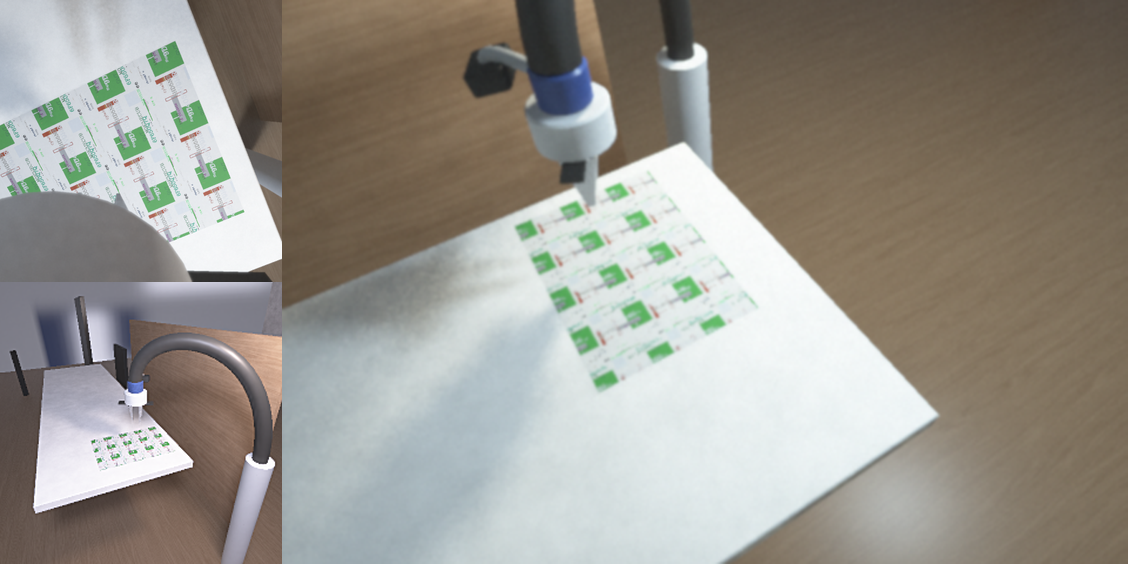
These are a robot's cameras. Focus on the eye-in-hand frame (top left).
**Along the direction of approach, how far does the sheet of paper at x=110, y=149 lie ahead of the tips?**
The sheet of paper at x=110, y=149 is 9.7 cm ahead.

